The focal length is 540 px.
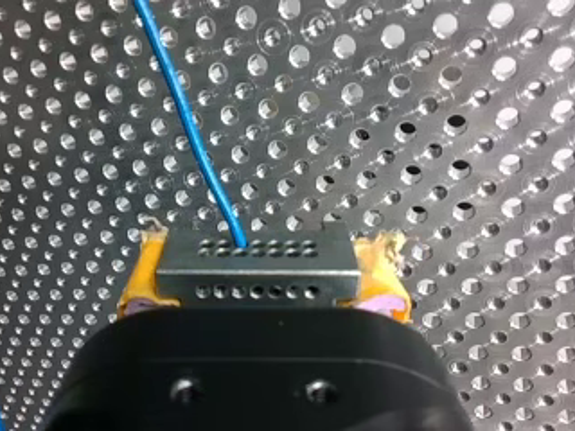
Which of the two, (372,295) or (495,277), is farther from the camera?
(495,277)

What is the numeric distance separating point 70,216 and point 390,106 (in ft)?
0.725

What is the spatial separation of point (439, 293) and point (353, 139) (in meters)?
0.099

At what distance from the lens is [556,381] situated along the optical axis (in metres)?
0.306

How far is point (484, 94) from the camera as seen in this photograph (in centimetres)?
25.1

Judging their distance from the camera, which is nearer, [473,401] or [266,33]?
[266,33]

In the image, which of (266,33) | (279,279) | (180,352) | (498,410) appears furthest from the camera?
(498,410)

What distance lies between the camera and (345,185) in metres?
0.290

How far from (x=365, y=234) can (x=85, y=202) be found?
182 millimetres

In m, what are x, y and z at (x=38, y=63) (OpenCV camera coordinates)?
(-0.146, -0.089, 0.314)

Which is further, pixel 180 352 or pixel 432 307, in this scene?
pixel 432 307

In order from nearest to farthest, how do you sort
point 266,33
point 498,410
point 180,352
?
point 180,352 → point 266,33 → point 498,410

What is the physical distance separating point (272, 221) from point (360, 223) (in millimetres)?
51

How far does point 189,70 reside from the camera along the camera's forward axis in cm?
28.7

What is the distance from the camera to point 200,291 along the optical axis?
0.354 ft

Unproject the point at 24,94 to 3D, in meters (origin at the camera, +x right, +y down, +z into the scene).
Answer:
(-0.159, -0.073, 0.322)

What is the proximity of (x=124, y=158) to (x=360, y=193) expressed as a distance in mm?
143

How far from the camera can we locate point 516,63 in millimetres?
242

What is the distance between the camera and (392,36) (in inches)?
9.90

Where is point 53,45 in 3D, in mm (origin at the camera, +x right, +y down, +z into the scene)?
(-132, -95, 302)

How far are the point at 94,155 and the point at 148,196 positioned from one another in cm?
4.1

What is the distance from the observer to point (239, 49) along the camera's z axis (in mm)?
275

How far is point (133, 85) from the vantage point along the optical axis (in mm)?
301
